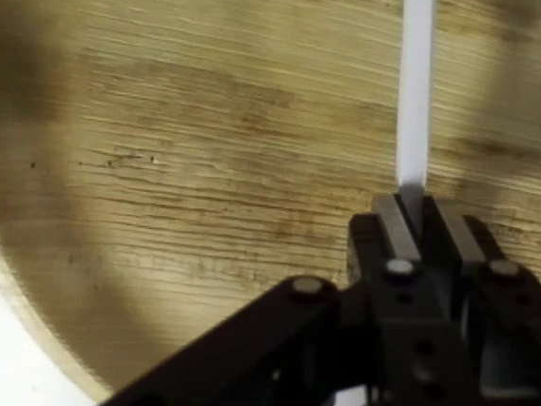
range to the white plastic spoon at (417,29):
0.16 m
the spot at (246,191) observed depth:
0.21 m
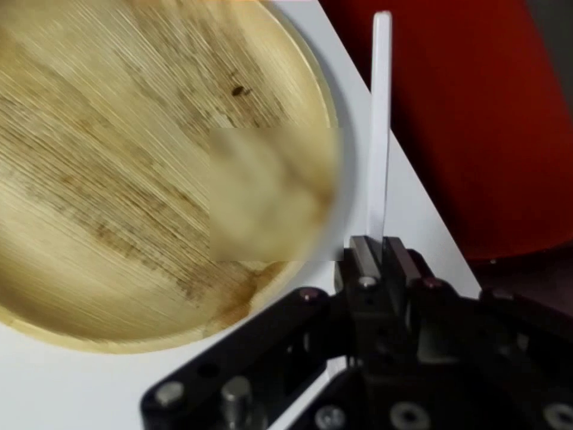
range to the spot at (428,27):
0.39 m
the white plastic spoon at (381,107) observed depth:
0.16 m
